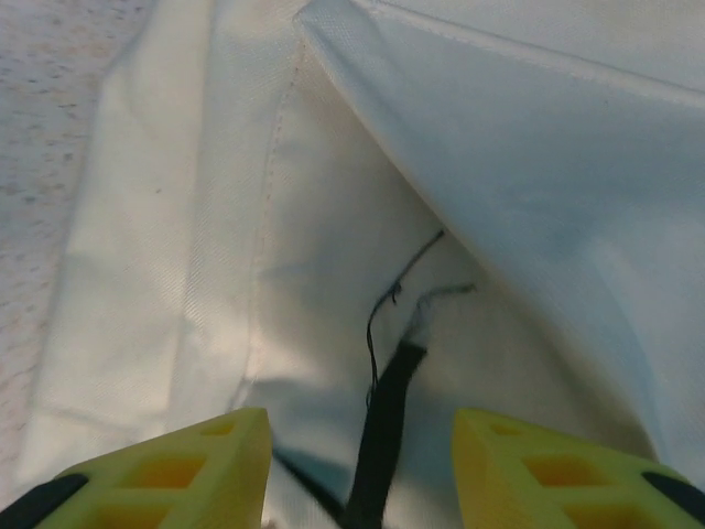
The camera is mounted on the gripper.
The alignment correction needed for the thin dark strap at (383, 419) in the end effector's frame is 0.8 cm right and 3.2 cm down.
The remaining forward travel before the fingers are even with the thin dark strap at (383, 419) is 3.4 cm.
